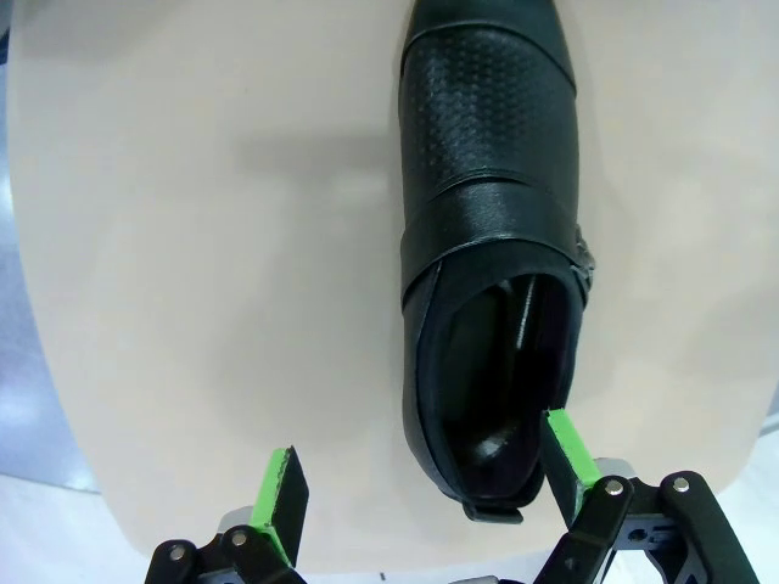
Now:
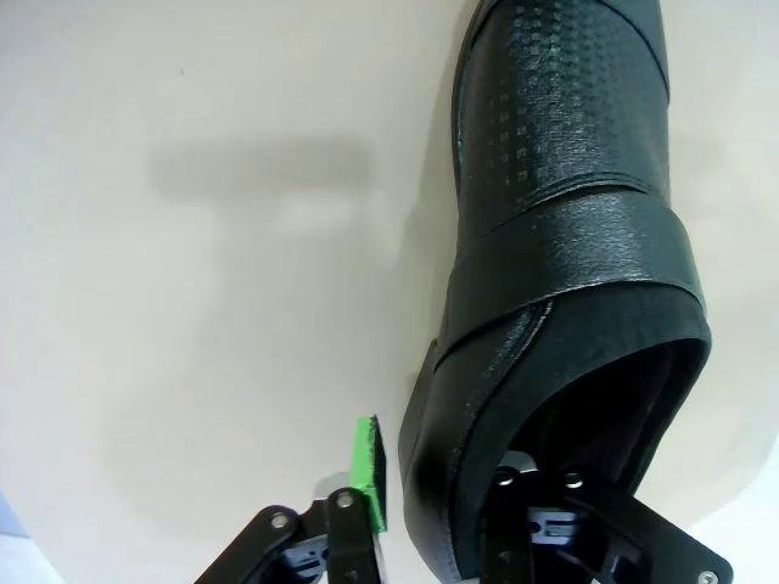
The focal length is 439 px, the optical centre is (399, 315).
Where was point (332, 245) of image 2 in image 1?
[344, 218]
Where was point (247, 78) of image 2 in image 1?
[291, 97]
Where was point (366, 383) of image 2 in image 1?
[362, 324]
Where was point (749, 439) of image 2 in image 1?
[718, 437]
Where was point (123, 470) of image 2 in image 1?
[169, 377]
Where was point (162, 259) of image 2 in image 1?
[222, 219]
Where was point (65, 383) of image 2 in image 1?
[135, 305]
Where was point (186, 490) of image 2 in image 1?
[216, 398]
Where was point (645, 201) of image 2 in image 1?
[535, 195]
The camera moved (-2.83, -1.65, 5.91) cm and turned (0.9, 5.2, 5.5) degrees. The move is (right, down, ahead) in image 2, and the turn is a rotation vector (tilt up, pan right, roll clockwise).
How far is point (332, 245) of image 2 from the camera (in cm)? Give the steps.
In image 1: (344, 218)
Lens distortion: small
Without the rotation = (344, 218) rotated by (-0.9, -5.2, -5.5) degrees = (294, 231)
Disparity in x = 294 - 332 = -38 px
Pixels from centre = 294 - 399 = -105 px
Depth = (focal length · move right - pixels from centre · move ahead) / disparity = (439 · (-2.83) - (-105) · 5.91) / (-38) = (-1242.37 - (-620.55)) / (-38) = -621.82 / (-38) = 16.4 cm
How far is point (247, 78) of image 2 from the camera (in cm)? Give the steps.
In image 1: (291, 97)
Lens distortion: too large to triangulate
Depth ≈ 13.0 cm
